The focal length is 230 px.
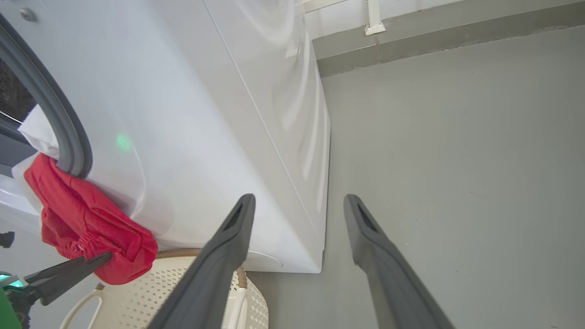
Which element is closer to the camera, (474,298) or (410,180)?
(474,298)

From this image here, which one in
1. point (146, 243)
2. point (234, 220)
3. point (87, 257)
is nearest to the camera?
point (234, 220)

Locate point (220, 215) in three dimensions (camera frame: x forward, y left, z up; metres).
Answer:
(0.259, 0.083, -0.059)

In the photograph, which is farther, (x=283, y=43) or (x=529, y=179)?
(x=529, y=179)

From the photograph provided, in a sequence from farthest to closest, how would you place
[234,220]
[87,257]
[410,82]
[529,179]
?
1. [410,82]
2. [529,179]
3. [87,257]
4. [234,220]

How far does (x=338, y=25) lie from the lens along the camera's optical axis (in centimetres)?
86.8

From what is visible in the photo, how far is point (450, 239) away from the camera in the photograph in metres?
0.37

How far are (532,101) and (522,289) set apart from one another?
450mm

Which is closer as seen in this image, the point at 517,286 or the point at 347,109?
the point at 517,286

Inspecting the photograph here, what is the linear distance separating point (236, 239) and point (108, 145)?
0.22m

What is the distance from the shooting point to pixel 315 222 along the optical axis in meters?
0.36

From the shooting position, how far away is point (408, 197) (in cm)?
44.3

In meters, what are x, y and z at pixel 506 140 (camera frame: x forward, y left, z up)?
(0.453, -0.456, 0.051)

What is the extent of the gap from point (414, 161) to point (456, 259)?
218 mm

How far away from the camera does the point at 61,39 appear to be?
0.14 meters

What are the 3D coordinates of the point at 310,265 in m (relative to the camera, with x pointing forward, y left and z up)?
(0.349, -0.030, -0.159)

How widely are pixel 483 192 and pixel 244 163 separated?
455 mm

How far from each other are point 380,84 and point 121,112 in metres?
0.74

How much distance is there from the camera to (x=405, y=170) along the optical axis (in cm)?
48.6

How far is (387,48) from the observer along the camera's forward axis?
752 millimetres

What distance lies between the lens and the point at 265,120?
21.1cm

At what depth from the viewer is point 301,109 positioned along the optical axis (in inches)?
13.26

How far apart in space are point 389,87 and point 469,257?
0.53 metres
